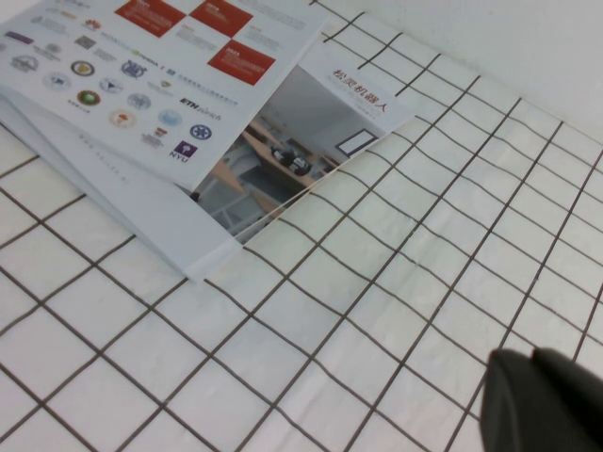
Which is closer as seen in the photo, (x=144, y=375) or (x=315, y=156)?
(x=144, y=375)

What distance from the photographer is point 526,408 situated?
9.2 centimetres

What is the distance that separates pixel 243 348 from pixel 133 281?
82 millimetres

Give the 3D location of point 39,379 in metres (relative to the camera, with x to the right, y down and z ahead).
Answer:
(-0.142, 0.077, 0.313)

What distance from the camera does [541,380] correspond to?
100 mm

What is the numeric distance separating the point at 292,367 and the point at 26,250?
0.591 feet

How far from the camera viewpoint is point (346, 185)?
45.8 cm

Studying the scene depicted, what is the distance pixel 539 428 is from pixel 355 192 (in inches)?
14.75

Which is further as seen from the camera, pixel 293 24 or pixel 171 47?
pixel 293 24

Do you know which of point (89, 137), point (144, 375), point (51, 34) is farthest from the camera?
point (51, 34)

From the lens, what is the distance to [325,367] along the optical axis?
1.169 feet

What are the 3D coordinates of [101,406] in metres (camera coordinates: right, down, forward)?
(-0.108, 0.091, 0.313)

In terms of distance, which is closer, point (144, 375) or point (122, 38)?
point (144, 375)

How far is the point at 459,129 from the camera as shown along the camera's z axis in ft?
1.779

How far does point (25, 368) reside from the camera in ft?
1.034

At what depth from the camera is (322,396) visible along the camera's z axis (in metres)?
0.344

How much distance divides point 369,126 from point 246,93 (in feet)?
0.365

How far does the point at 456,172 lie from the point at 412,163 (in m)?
0.042

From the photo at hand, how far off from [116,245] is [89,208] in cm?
3.5

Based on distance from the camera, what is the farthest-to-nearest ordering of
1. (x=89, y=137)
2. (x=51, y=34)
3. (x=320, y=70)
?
(x=320, y=70)
(x=51, y=34)
(x=89, y=137)

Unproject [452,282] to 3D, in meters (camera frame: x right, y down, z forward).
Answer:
(0.113, 0.033, 0.423)

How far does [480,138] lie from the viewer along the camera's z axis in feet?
1.775

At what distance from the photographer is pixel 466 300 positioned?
1.365 feet
